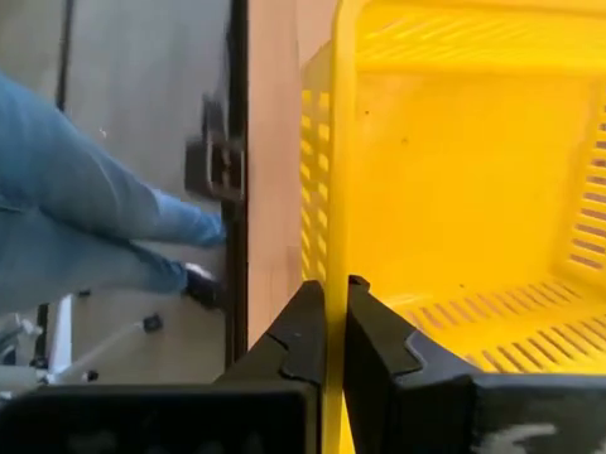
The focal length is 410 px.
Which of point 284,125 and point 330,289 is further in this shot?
point 284,125

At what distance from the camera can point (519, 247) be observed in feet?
0.781

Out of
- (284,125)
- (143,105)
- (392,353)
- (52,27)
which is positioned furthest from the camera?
(52,27)

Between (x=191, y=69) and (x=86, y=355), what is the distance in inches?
42.70

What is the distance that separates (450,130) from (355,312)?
152 mm

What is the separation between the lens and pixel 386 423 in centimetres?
6.3

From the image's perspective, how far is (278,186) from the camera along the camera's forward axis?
0.342 metres

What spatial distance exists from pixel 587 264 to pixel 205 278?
3.911 feet

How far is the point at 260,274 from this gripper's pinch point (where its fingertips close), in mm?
231

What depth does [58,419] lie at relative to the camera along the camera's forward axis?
0.033 metres

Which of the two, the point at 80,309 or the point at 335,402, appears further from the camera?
the point at 80,309

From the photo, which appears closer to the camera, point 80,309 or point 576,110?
point 576,110

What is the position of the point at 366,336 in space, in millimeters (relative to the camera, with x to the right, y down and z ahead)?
(11, 20, 73)

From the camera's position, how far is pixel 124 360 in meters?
1.430

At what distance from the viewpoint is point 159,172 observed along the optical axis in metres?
1.431

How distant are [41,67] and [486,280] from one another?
86.11 inches

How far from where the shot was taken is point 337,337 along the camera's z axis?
0.292ft

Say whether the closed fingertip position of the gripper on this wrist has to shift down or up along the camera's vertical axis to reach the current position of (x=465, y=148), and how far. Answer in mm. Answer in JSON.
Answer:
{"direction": "up", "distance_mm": 60}

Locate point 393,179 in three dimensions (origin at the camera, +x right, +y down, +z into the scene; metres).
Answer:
(0.044, -0.023, 0.204)

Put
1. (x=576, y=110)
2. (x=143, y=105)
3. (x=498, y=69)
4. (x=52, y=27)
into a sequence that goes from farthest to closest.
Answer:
(x=52, y=27)
(x=143, y=105)
(x=576, y=110)
(x=498, y=69)

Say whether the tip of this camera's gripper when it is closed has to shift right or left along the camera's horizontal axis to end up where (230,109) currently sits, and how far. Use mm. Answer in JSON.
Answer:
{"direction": "left", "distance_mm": 74}

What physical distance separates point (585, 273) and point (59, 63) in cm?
210.5

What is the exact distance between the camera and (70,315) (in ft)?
4.935

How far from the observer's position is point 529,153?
22.6cm

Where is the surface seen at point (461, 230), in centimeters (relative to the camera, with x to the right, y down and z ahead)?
(8.5, 0.2, 22.3)

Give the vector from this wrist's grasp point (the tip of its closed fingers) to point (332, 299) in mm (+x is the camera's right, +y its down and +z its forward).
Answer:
(0, -3, -20)

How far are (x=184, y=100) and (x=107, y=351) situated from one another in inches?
36.94
